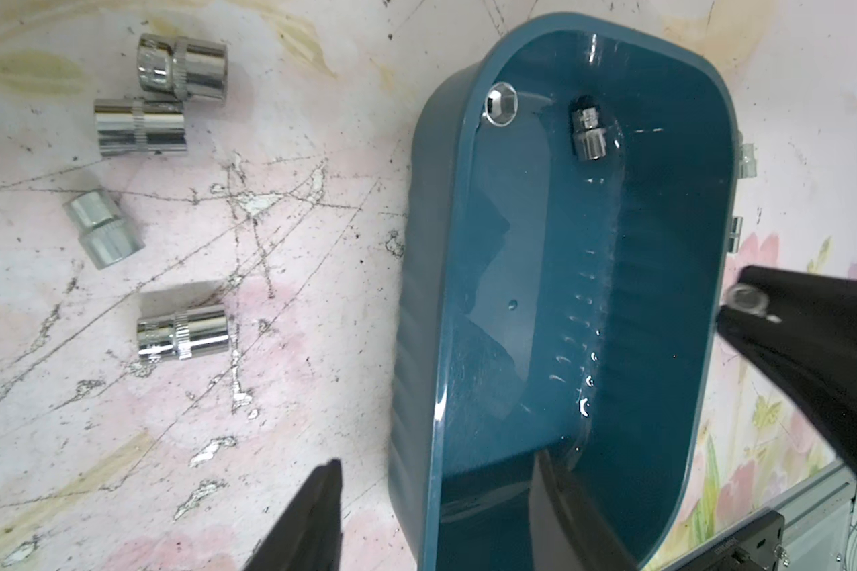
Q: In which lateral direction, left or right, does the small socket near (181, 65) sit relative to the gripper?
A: left
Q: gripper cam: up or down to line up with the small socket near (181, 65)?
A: up
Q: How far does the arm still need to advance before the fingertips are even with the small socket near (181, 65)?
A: 9.3 cm
